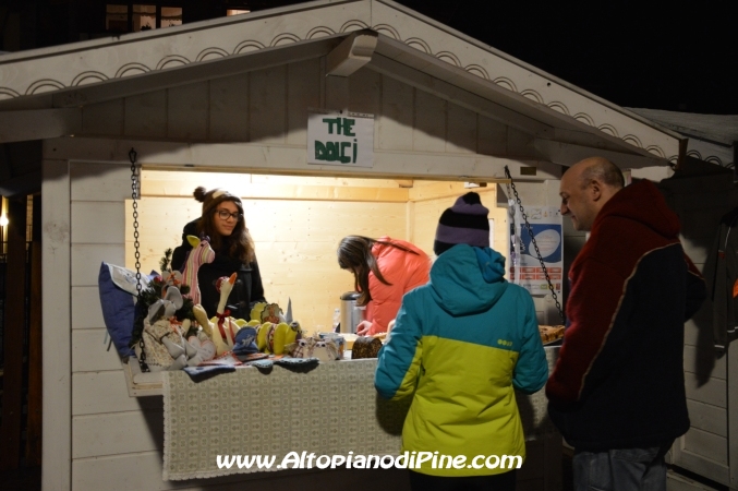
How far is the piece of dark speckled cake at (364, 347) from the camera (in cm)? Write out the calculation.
Edge pixels: (352, 346), (381, 346)
Real span ≈ 14.9 cm
Span in pixels = 381 − 352 = 29 px
Focal length ≈ 710 px
Distance = focal length × real span / span in pixels = 710 × 14.9 / 29 = 364.8 cm
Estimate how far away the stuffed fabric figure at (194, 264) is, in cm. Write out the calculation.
Edge pixels: (205, 236), (195, 304)
Real span ≈ 36.2 cm
Span in pixels = √((205 − 195)² + (304 − 236)²) = 69 px
Distance = focal length × real span / span in pixels = 710 × 36.2 / 69 = 372.5 cm
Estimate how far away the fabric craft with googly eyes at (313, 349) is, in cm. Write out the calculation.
Edge pixels: (290, 352), (343, 346)
Real span ≈ 26.4 cm
Span in pixels = √((343 − 290)² + (352 − 346)²) = 53 px
Distance = focal length × real span / span in pixels = 710 × 26.4 / 53 = 353.7 cm
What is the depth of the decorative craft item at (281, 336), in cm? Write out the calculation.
Edge pixels: (256, 337), (301, 337)
Real span ≈ 22.9 cm
Span in pixels = 301 − 256 = 45 px
Distance = focal length × real span / span in pixels = 710 × 22.9 / 45 = 361.3 cm
